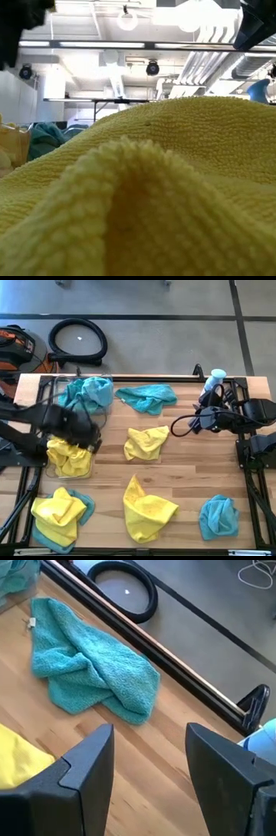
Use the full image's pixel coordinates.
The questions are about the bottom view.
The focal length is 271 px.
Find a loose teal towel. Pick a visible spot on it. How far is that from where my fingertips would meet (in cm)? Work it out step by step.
Where the fingertips would meet: pixel (154, 734), depth ~ 10.9 cm
Loose teal towel: pixel (94, 670), depth ~ 39.4 cm
Forward = object depth - fingertip depth = 39.4 - 10.9 = 28.5 cm
Right of the fingertips ~ -5.9 cm
Down from the fingertips ~ -4.4 cm
Total distance = sqrt(forward**2 + right**2 + down**2) = sqrt(28.5**2 + (-5.9)**2 + (-4.4)**2) = 29.4 cm
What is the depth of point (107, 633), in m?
0.484
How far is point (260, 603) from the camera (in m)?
2.181
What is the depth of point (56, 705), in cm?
39.3
